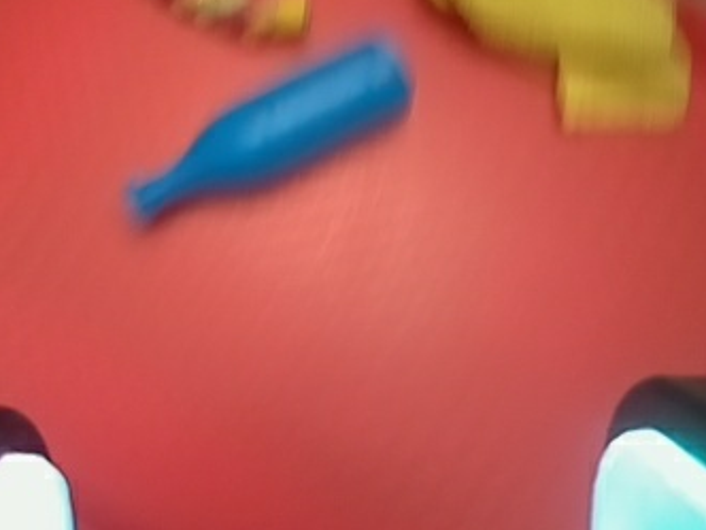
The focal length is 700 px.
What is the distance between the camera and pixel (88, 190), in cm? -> 26.8 centimetres from the camera.
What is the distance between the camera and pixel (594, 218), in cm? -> 28.4 centimetres from the camera.
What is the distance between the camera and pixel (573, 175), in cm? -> 28.5 centimetres from the camera.
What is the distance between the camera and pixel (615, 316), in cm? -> 28.2 centimetres from the camera.
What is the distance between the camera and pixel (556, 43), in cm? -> 28.0 centimetres from the camera.
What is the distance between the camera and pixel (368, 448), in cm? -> 27.0 centimetres from the camera.
